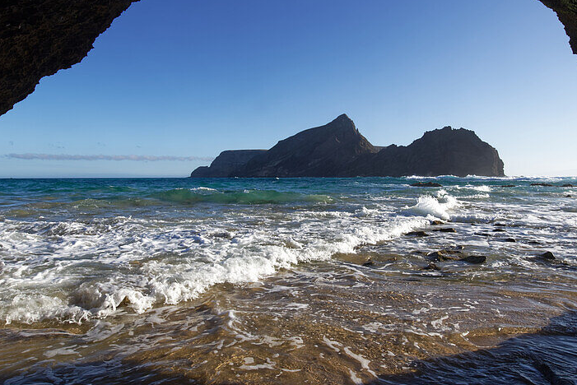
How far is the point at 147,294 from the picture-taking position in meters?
5.49

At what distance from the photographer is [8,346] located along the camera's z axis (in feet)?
13.4

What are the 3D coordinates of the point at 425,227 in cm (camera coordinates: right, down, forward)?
(466, 116, 1265)

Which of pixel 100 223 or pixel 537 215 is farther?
pixel 537 215

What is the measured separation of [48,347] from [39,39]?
10.3 feet

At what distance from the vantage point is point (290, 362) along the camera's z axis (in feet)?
11.9

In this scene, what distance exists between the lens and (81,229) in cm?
1083

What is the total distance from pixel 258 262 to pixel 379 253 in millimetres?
2906

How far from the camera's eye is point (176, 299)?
17.9 ft

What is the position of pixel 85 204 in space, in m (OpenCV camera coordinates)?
(-9.85, 0.53, 18.15)

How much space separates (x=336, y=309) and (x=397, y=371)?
1.55m

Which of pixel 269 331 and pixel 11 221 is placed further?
pixel 11 221

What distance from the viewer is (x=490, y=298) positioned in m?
5.35

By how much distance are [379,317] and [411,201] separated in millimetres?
17966

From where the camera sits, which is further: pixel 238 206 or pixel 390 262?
pixel 238 206

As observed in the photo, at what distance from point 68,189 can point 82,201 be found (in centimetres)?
1285

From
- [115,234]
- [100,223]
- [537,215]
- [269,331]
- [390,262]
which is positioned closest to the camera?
[269,331]

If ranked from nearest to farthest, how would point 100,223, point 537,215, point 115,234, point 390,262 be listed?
point 390,262
point 115,234
point 100,223
point 537,215

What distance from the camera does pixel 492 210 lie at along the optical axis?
17586 mm

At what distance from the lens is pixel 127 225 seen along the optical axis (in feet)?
38.4

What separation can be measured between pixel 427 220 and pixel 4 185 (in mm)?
42956

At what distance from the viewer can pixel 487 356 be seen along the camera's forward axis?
3.71 m

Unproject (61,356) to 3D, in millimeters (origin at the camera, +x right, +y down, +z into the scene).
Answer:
(-2249, 1614, 3816)
